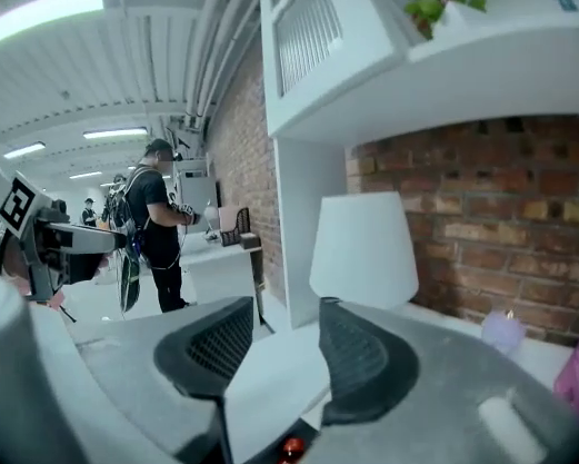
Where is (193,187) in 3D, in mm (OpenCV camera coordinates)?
(-1387, -619, 2170)

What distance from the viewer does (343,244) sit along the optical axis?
263mm

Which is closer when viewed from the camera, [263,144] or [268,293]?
[263,144]

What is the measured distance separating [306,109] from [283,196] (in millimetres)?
194

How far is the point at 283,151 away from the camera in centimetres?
36.0

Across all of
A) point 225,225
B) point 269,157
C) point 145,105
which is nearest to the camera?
point 269,157

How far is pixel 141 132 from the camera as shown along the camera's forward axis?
2.044 m

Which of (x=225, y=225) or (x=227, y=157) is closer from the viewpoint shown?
(x=225, y=225)

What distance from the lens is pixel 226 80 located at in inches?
58.77

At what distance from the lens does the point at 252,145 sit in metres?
1.166

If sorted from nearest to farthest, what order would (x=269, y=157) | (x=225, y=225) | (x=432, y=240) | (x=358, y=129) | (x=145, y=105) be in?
1. (x=358, y=129)
2. (x=432, y=240)
3. (x=269, y=157)
4. (x=225, y=225)
5. (x=145, y=105)

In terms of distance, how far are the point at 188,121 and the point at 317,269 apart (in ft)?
10.490

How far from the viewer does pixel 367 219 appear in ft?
0.795

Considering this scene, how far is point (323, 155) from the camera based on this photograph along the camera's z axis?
0.427m

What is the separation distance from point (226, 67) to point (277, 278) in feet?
7.205

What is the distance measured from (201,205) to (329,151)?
91.02 inches

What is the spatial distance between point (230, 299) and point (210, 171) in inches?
125.93

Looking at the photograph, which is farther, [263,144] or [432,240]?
[263,144]

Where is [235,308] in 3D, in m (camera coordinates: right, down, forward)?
(-0.031, 0.045, 0.093)

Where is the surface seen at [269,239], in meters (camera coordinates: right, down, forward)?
(-0.144, 0.057, 1.208)

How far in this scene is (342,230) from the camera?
264mm

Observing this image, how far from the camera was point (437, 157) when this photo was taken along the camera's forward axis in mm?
311

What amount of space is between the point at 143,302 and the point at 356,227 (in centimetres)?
316.7
